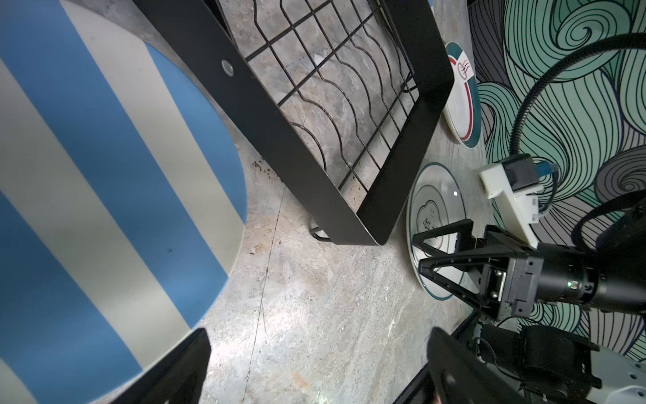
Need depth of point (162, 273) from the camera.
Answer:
0.145 meters.
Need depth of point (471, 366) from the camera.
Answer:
0.071 meters.
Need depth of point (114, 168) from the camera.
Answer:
0.135 meters.
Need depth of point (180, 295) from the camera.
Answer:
0.149 meters.
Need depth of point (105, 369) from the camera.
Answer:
0.124 meters.
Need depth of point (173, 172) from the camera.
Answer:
0.153 meters.
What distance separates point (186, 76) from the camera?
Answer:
0.157 meters.
